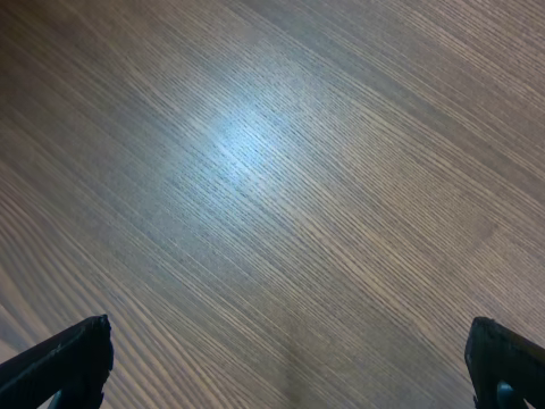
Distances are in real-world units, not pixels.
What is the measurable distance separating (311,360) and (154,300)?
0.414ft

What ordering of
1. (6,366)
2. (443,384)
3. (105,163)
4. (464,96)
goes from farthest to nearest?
(105,163) > (464,96) > (443,384) > (6,366)

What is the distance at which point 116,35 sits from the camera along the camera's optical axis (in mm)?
314

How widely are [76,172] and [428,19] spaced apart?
30.8 cm

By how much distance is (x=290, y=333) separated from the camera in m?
0.272

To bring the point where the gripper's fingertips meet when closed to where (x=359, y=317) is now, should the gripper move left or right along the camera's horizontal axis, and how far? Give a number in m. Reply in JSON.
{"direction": "right", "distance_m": 0.060}

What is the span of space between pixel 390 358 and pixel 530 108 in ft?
0.713

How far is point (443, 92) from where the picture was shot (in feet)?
0.917

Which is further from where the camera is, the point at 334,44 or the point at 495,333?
the point at 334,44

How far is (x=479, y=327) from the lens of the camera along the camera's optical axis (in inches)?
3.43

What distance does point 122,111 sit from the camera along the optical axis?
305mm

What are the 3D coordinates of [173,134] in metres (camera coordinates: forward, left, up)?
(0.298, 0.079, 0.056)

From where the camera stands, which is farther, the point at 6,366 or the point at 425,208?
the point at 425,208

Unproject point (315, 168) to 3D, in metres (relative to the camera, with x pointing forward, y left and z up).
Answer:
(0.283, -0.033, 0.027)

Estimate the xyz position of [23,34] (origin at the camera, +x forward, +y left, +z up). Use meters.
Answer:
(0.323, 0.212, 0.145)

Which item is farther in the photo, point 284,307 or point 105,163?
point 105,163

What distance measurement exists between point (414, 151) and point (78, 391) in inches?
10.19

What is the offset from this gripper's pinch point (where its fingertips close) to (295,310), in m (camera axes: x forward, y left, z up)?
(0.178, -0.013, -0.045)

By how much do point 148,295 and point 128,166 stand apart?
0.103 metres

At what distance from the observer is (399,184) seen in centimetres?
27.5

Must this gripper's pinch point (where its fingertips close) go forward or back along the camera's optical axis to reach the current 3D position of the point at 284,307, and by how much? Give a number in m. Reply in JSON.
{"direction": "forward", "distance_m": 0.179}

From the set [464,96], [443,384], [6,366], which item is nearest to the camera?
[6,366]

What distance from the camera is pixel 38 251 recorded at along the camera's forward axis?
0.300 meters

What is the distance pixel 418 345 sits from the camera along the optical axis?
0.261m

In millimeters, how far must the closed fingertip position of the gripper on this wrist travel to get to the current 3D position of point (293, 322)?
185

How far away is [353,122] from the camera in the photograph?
28.4 cm

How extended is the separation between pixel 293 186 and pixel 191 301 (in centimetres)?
11.6
